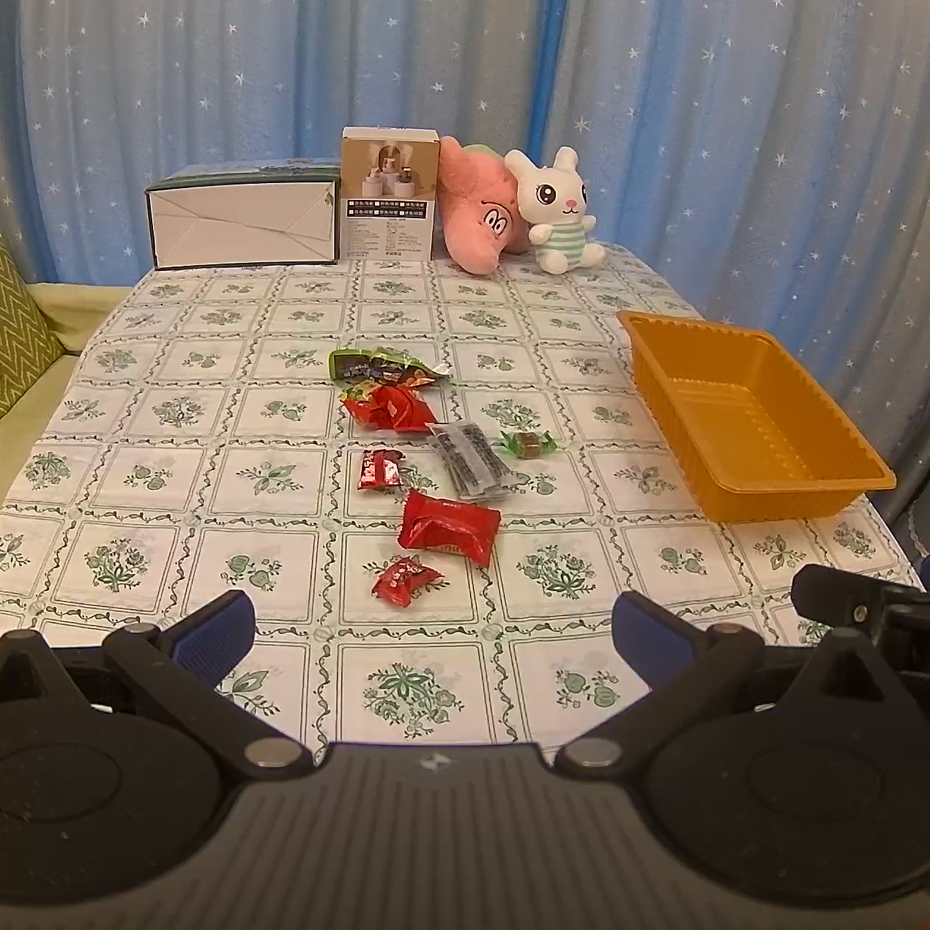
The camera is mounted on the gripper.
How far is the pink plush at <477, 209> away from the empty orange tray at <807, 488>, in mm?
578

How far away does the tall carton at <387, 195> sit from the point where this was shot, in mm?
690

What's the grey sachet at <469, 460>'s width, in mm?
39

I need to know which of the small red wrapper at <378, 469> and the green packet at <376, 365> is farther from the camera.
green packet

